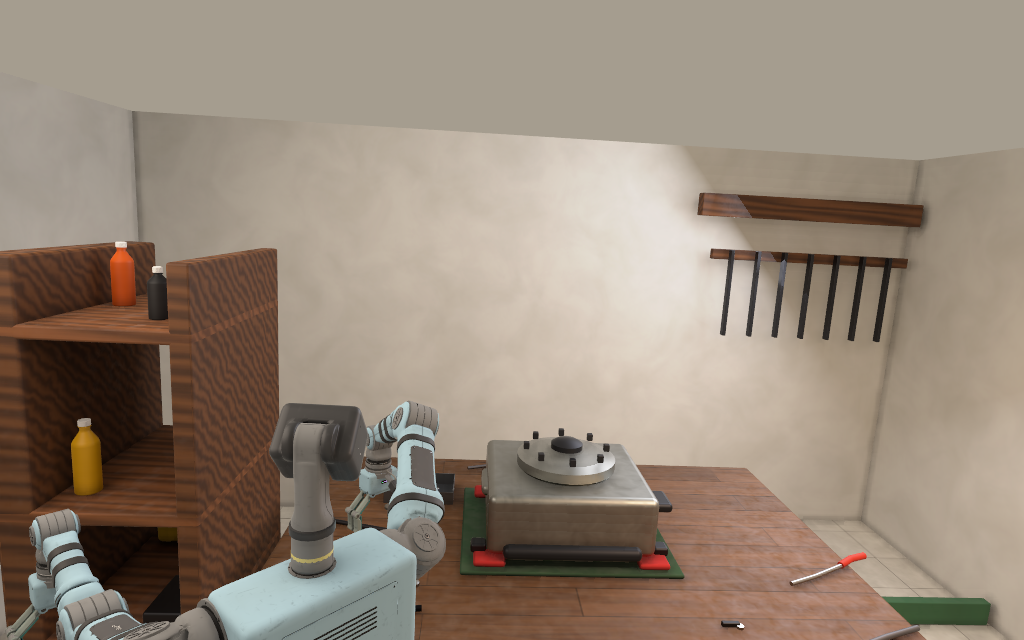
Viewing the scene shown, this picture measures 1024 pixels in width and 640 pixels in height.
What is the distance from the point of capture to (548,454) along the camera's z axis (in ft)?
6.740

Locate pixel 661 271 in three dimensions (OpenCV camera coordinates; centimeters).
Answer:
(91.3, -29.6, 368.7)

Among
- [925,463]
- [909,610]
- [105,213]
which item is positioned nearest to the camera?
[909,610]

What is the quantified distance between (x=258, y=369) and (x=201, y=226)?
1.821 metres

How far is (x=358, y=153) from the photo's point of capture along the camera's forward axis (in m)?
3.476

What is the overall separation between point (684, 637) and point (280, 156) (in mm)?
3125

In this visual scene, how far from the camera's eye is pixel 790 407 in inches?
152.91

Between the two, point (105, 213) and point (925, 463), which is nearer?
point (105, 213)

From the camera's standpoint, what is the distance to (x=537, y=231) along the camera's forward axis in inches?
141.99

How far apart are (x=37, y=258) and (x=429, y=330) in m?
2.202

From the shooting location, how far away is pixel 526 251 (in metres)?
3.624

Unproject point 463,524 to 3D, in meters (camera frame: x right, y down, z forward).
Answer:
(-0.170, 0.716, 2.114)

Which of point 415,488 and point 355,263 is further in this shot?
point 355,263

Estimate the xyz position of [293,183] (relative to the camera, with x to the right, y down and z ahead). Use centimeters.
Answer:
(-126.1, -78.8, 348.6)

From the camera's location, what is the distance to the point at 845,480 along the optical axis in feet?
13.100

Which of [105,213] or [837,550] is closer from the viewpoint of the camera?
[105,213]

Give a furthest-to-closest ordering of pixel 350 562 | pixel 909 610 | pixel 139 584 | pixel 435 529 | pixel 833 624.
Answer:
1. pixel 909 610
2. pixel 139 584
3. pixel 833 624
4. pixel 435 529
5. pixel 350 562

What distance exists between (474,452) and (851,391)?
2.453 m

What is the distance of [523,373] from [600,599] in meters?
2.059

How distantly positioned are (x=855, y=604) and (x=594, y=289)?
2.211 metres

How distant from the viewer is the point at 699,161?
3585 mm

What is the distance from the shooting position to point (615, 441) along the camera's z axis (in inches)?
152.02

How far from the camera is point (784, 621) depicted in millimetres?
1705
